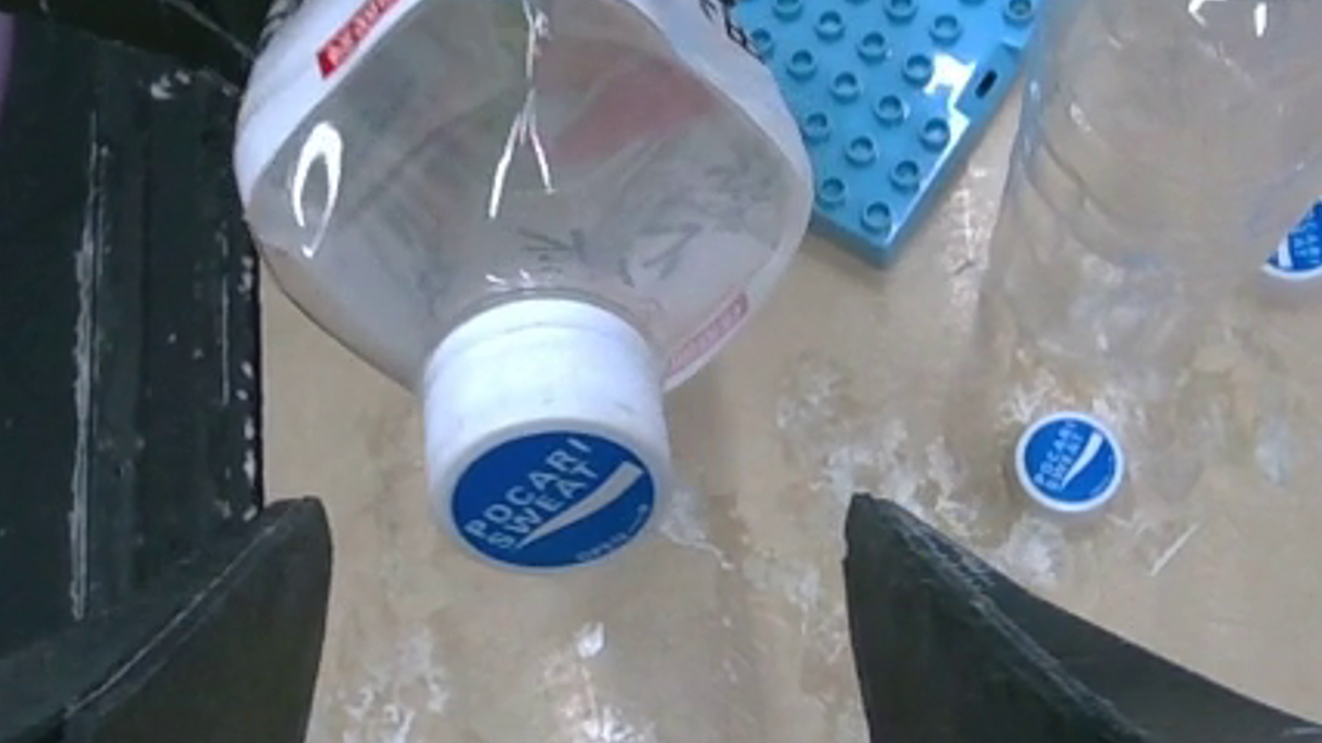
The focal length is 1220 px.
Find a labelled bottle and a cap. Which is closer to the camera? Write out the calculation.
Labelled bottle: pixel (1224, 38), depth ≈ 19.9 cm
Cap: pixel (543, 391), depth ≈ 13.8 cm
Depths: 13.8 < 19.9
Closer: cap
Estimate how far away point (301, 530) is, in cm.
13.4
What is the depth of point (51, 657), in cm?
9.6
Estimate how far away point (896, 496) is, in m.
0.362
